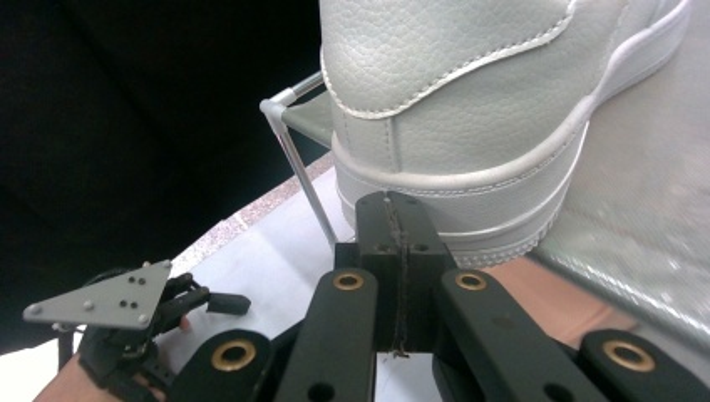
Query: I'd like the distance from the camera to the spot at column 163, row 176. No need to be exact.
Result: 114 centimeters
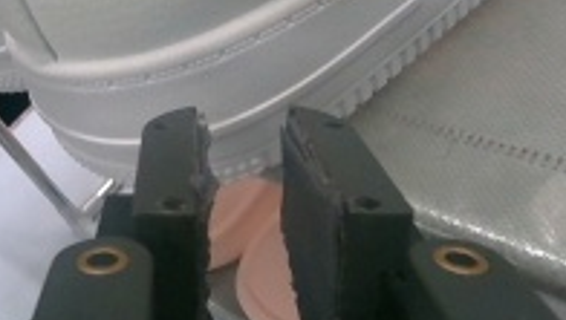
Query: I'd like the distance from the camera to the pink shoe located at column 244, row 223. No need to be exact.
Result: 35 centimeters
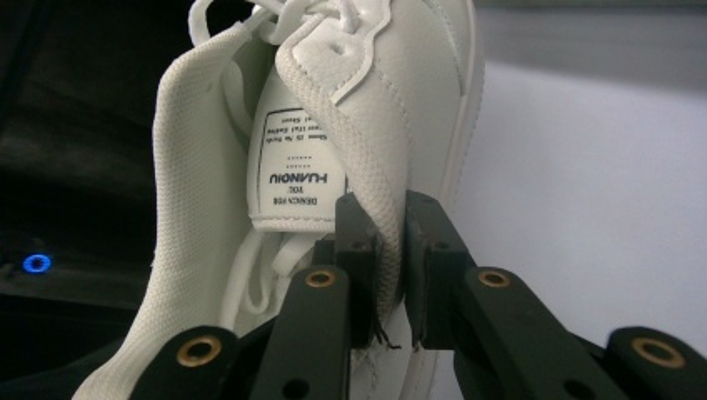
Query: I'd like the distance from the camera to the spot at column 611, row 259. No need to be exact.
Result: 18 centimeters
